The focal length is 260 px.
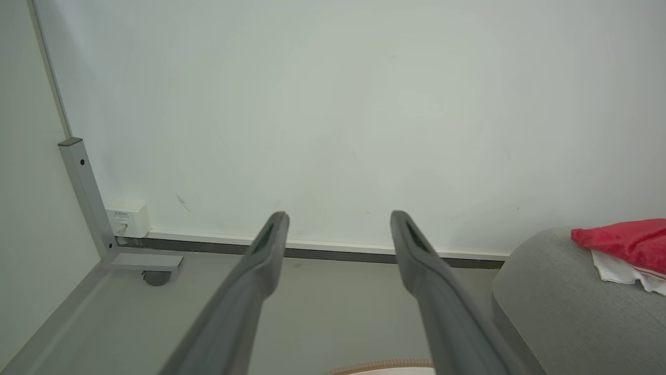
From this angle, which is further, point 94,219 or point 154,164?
point 154,164

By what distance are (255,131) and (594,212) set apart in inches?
44.05

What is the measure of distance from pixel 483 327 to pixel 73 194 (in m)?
0.750

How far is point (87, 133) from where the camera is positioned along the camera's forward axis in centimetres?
60.6

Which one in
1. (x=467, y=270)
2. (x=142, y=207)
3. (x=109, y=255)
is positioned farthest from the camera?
(x=467, y=270)

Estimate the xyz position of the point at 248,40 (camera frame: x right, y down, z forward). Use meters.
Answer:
(-0.183, -0.344, 0.538)

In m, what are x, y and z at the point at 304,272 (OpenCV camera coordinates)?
(-0.090, 0.227, 0.789)

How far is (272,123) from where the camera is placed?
62.5cm

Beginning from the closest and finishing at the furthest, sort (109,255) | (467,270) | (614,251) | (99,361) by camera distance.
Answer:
(614,251)
(99,361)
(109,255)
(467,270)

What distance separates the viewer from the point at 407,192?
2.438 ft

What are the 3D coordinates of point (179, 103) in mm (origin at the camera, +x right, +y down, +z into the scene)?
(-365, -227, 590)

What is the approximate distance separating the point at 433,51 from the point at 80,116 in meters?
0.858

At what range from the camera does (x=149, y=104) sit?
0.586m

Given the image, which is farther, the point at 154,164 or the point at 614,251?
the point at 154,164

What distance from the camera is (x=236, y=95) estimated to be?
0.589 metres

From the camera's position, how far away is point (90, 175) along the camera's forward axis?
53.2 centimetres

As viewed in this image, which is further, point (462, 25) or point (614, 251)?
point (462, 25)

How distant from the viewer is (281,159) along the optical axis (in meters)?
0.670

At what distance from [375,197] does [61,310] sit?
77.7cm

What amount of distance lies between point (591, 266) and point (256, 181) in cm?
76.3

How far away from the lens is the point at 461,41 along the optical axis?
561 millimetres

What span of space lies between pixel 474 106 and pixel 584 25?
11.76 inches

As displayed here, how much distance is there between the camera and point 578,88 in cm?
62.1
